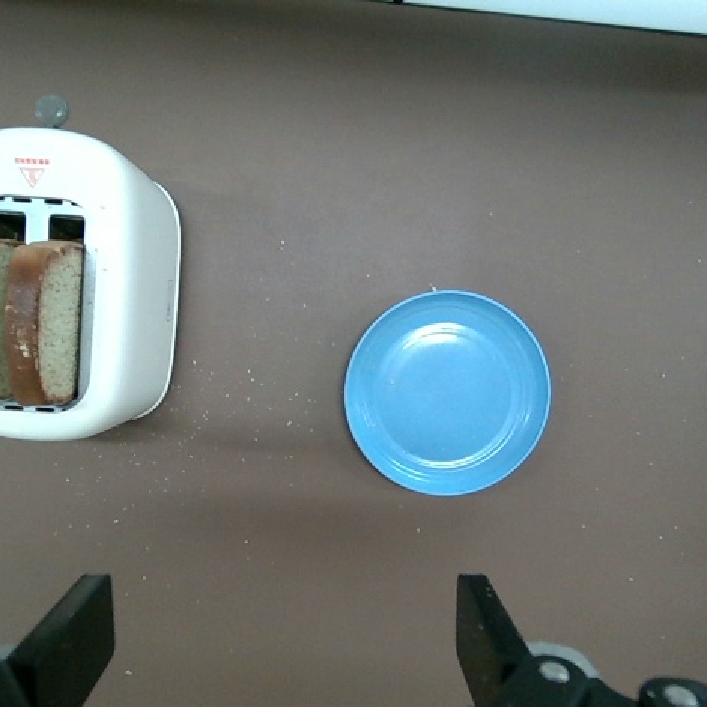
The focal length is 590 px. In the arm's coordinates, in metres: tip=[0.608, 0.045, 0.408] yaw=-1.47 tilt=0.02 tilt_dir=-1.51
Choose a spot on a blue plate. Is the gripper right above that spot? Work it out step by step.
Blue plate: pixel (447, 375)
Going straight down, the gripper lands at: (307, 392)
Gap right in the image ≈ 0.139 m
Gap up in the image ≈ 0.014 m
Image right, in the arm's axes = (cos(yaw), sin(yaw)) = (cos(-1.47), sin(-1.47)) = (0.101, -0.995)
Image up, in the arm's axes = (-sin(yaw), cos(yaw)) = (0.995, 0.101)
Move = gap right × image right + gap up × image up = 0.139 × (0.101, -0.995) + 0.014 × (0.995, 0.101) = (0.028, -0.137) m
New position = tip + move = (0.608, 0.045) + (0.028, -0.137) = (0.636, -0.092) m
Distance to move = √(0.028² + (-0.137)²) = 0.140 m
Lined up (within 0.02 m)? 0.140 ≥ 0.02, so no
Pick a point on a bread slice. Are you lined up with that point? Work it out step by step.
Bread slice: pixel (42, 300)
Going straight down, the gripper lands at: (307, 392)
Gap right in the image ≈ -0.150 m
Gap up in the image ≈ 0.088 m
Image right, in the arm's axes = (cos(yaw), sin(yaw)) = (cos(-1.47), sin(-1.47)) = (0.101, -0.995)
Image up, in the arm's axes = (-sin(yaw), cos(yaw)) = (0.995, 0.101)
Move = gap right × image right + gap up × image up = -0.150 × (0.101, -0.995) + 0.088 × (0.995, 0.101) = (0.072, 0.158) m
New position = tip + move = (0.608, 0.045) + (0.072, 0.158) = (0.680, 0.203) m
Distance to move = √(0.072² + 0.158²) = 0.174 m
Lined up (within 0.02 m)? 0.174 ≥ 0.02, so no
